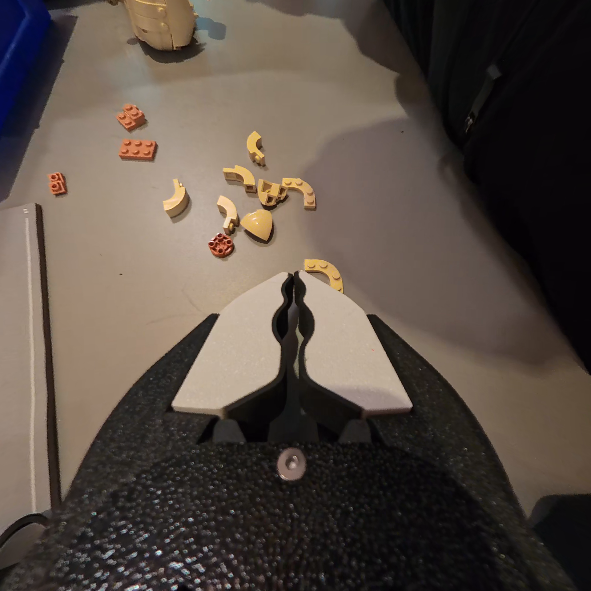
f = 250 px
Prompt: Which is closer to where the photo was taken from, the grey table located at (367, 160) or the grey booklet located at (19, 335)?
Response: grey booklet

Prompt: From the viewpoint of this shot, is the brown round plate located at (220, 244) under 200 mm away? (Y/N)
Response: Y

Prompt: camera to the partly built tan model located at (160, 24) distance pls
Use mm. Digits only.
Response: 200

